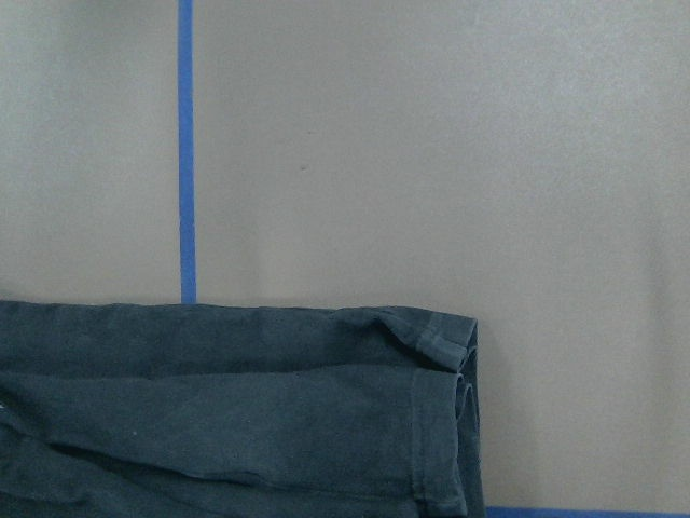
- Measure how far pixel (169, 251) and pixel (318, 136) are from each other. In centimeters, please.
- 11.2 cm
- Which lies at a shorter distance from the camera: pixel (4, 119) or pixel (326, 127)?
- pixel (326, 127)
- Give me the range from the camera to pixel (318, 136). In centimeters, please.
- 28.5 cm
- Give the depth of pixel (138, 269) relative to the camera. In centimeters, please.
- 30.1 cm
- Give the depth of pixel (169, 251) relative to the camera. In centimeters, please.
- 29.8 cm
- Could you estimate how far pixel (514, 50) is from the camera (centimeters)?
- 26.9 cm
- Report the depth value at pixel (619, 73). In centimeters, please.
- 25.7 cm
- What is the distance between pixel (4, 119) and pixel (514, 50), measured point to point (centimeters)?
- 32.5 cm
